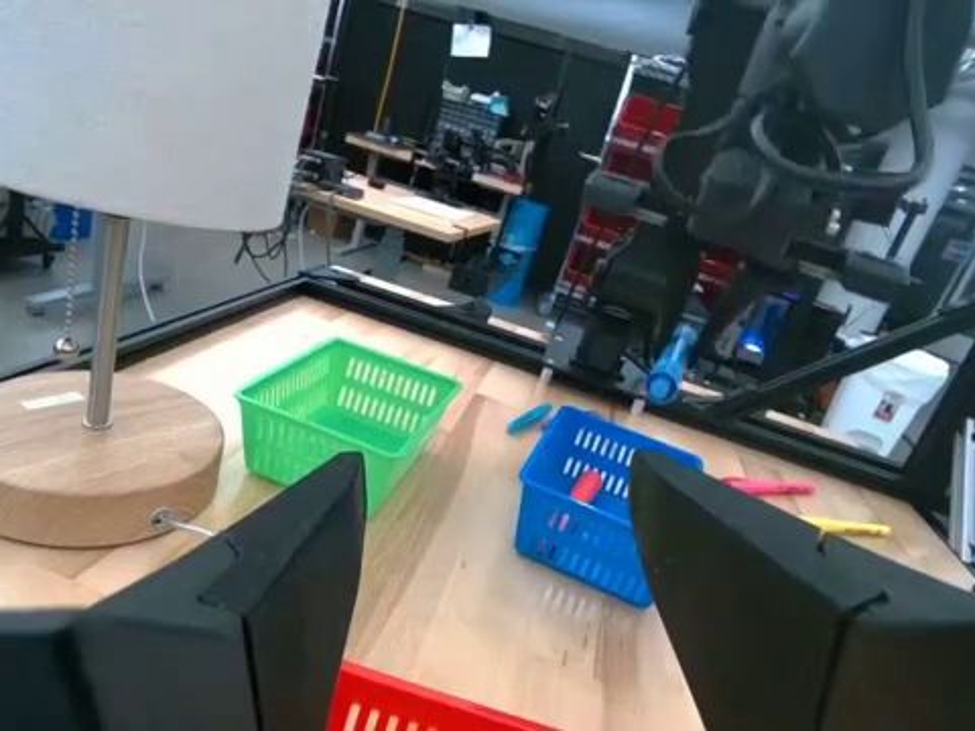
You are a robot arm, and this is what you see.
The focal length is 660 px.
Along the tool axis, the white lamp shade seen at (114, 102) sits beyond the tool tip by 18.5 cm.
To grasp the white lamp shade seen at (114, 102), the jaws have to slide left.
The TCP, moving up or down in the tool frame to center on the white lamp shade seen at (114, 102), needs to go 6.8 cm up.
